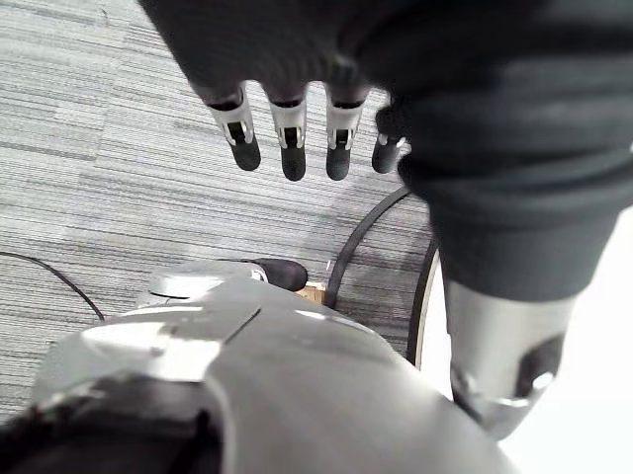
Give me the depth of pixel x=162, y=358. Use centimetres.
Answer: ~9.3 cm.
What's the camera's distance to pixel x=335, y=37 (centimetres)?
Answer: ~6.3 cm.
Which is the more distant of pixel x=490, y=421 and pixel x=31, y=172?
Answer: Pixel x=31, y=172.
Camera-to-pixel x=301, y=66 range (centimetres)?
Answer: ~7.8 cm.
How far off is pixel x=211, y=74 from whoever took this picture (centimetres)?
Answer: ~8.5 cm.
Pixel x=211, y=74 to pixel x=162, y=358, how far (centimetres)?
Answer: ~8.6 cm.
